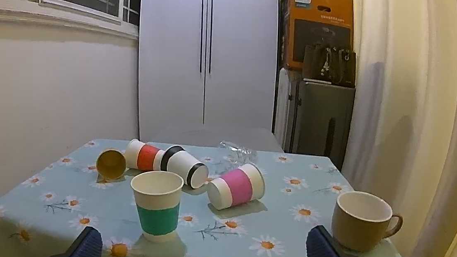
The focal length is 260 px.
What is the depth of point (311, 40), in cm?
130.3
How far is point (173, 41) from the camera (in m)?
1.696
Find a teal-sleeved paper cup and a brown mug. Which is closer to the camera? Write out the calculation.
Teal-sleeved paper cup: pixel (155, 182), depth ~ 38.4 cm
Brown mug: pixel (360, 235), depth ~ 31.2 cm
Depths: 31.2 < 38.4
Closer to the camera: brown mug
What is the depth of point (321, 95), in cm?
120.3
